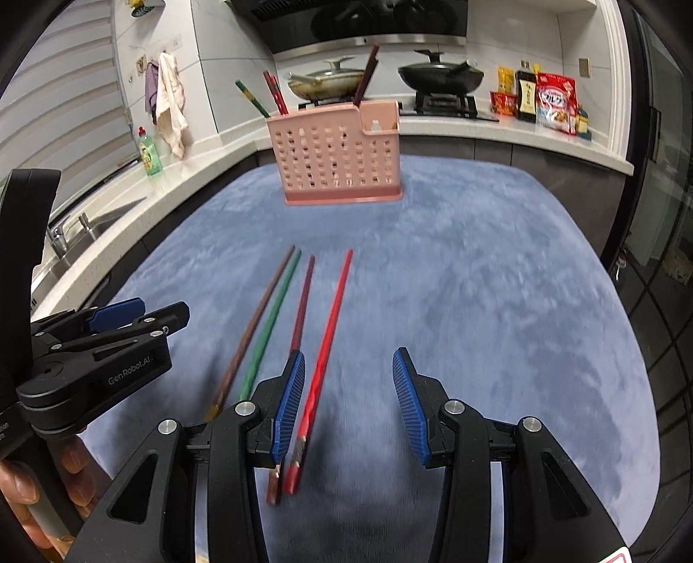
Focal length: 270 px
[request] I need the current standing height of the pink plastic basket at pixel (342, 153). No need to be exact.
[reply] approximately 14cm
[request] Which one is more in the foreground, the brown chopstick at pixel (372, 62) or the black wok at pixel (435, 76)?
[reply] the brown chopstick
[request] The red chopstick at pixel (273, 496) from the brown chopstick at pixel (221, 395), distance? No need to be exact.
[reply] approximately 9cm
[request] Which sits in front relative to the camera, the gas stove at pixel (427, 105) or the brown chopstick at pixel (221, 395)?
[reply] the brown chopstick
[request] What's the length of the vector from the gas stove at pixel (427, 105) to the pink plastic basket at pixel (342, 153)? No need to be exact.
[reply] approximately 75cm
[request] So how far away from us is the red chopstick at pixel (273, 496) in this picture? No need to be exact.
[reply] approximately 12cm
